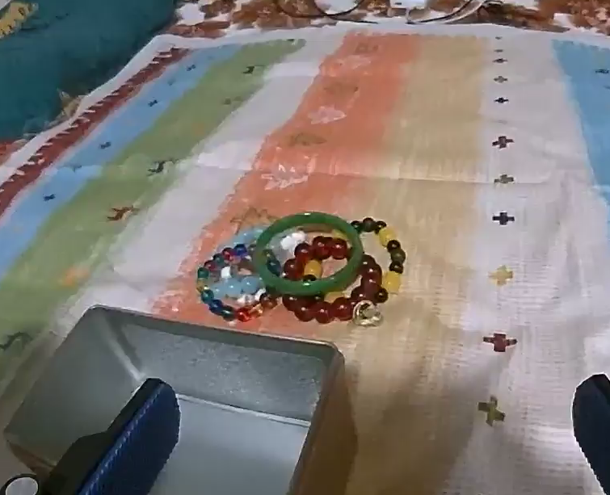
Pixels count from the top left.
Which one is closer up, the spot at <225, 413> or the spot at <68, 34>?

spot at <225, 413>

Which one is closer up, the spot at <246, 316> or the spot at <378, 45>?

spot at <246, 316>

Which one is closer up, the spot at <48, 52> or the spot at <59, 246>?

spot at <59, 246>

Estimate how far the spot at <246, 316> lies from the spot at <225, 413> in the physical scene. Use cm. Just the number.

7.6

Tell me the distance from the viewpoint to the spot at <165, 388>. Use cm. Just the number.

10.7

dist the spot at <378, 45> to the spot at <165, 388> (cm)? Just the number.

67.2

